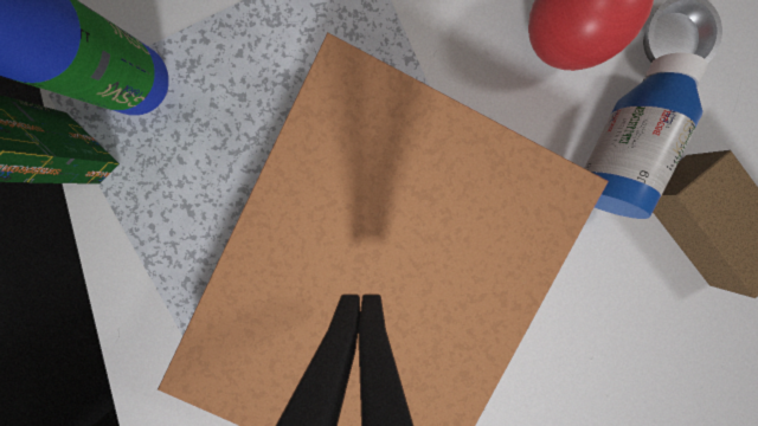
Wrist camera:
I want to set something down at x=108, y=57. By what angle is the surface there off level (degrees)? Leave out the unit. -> 90
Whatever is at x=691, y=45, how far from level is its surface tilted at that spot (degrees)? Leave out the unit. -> 2
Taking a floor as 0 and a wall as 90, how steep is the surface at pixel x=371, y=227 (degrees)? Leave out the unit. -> 0
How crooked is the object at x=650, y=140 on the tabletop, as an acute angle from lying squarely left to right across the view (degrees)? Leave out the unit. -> 66
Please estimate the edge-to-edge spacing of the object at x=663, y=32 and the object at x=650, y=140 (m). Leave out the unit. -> 0.005
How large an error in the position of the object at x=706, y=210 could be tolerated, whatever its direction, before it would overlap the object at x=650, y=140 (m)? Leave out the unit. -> 0.012
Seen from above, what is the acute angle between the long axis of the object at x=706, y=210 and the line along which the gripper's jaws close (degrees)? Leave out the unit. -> 50
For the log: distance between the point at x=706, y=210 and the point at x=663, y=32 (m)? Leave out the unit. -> 0.137
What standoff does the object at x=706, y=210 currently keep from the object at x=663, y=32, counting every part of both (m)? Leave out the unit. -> 0.060
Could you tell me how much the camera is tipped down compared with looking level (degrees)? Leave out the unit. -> 86
